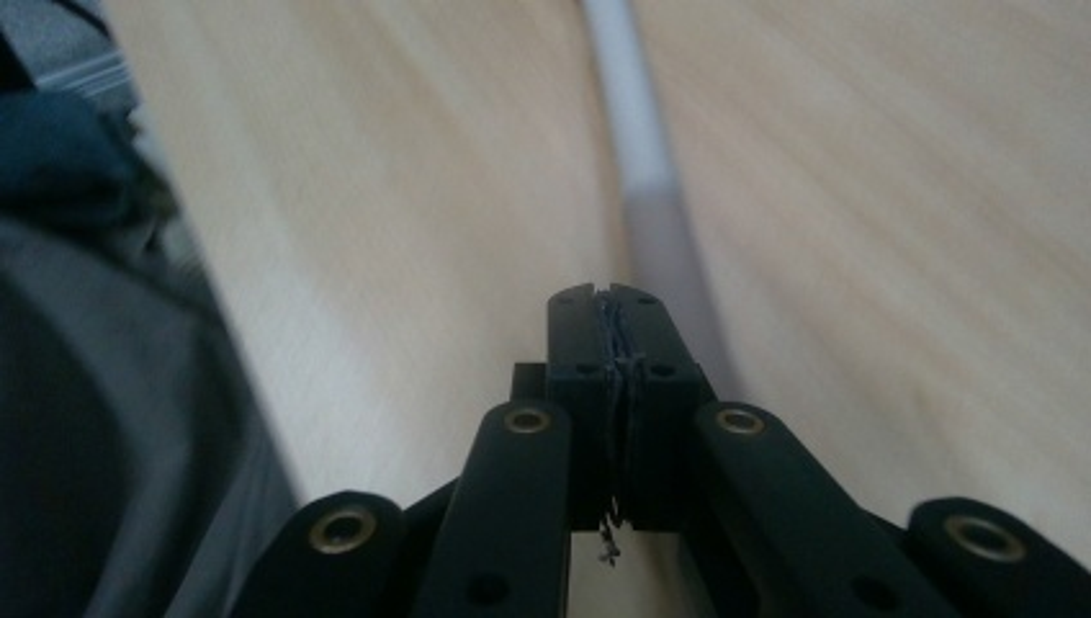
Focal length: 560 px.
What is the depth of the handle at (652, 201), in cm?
15.2
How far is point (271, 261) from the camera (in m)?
0.15
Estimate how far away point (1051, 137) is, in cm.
15.5
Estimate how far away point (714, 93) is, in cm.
16.7
